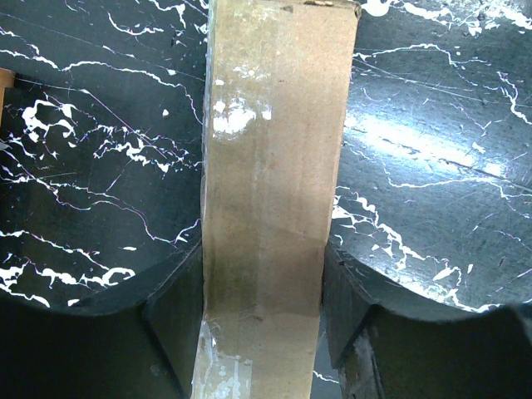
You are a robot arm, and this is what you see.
What distance is the express box at 270,150 from the robot's fingertips? Answer in cm. Roughly is fine. Say it as you would aloud.

Five centimetres.

